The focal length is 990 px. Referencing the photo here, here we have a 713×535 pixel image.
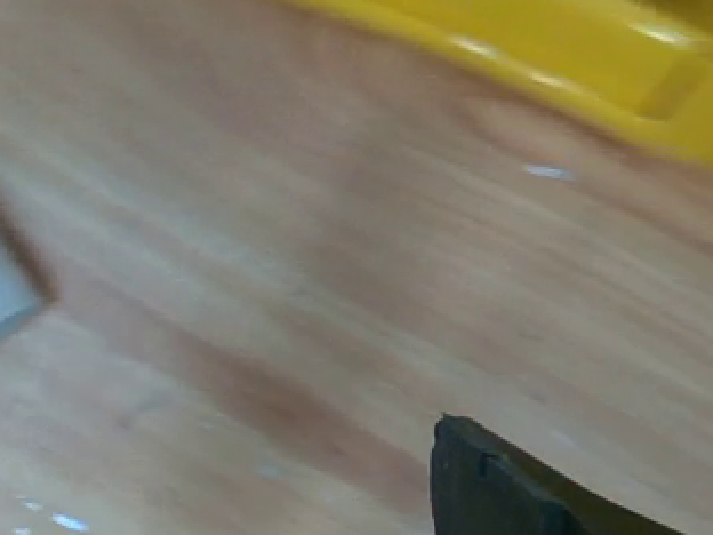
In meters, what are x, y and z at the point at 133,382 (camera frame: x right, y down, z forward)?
(-0.058, 0.030, 0.249)

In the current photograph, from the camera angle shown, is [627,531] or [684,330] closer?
[627,531]

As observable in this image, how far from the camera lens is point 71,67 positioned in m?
0.249

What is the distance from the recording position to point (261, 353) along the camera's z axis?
251mm

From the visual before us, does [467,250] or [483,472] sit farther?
[467,250]

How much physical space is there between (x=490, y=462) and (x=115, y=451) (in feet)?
0.487

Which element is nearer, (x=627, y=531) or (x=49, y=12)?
(x=627, y=531)

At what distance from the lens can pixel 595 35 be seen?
0.702 feet

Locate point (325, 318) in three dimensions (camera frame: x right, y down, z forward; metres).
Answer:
(-0.009, 0.013, 0.252)

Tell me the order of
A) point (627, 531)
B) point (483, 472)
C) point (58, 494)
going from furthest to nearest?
point (58, 494) → point (483, 472) → point (627, 531)

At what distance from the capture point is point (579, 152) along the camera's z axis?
0.840 feet

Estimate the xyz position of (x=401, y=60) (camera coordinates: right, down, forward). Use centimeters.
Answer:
(1.0, -5.1, 25.3)

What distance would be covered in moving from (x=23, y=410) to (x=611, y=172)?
160 mm

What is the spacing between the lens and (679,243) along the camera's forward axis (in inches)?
10.12

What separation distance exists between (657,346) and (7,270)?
0.529 feet

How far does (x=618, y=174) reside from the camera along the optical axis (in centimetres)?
25.6

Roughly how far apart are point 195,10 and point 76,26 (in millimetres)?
31

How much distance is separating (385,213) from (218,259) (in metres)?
0.044

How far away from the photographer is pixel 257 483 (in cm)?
25.1

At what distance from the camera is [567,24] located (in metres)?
0.214

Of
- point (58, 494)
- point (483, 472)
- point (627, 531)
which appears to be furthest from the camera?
point (58, 494)

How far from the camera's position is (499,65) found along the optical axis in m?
0.224

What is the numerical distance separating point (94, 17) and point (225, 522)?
135 mm
